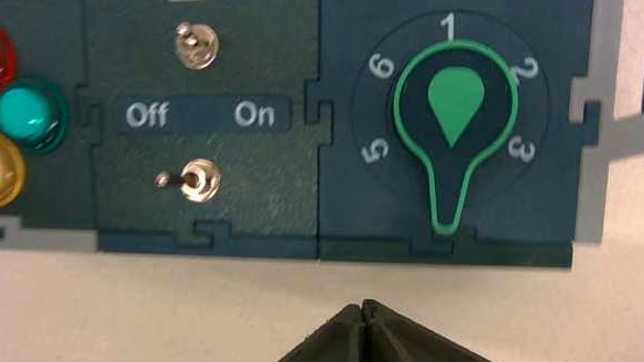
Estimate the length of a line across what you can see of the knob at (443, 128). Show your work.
Real size: about 3.8 cm
Edges: (392, 100), (491, 155)
Apparent size = sqrt((491 - 392)^2 + (155 - 100)^2) = 113 px
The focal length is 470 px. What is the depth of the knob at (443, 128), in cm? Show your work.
Distance from the camera = focal length * real size / apparent size = 470 * 3.8 / 113 = 15.8 cm
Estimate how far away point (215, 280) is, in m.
0.292
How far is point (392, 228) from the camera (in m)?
0.184
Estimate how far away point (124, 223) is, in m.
0.200
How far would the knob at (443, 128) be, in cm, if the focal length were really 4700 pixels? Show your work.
Distance from the camera = focal length * real size / apparent size = 4700 * 3.8 / 113 = 158.1 cm
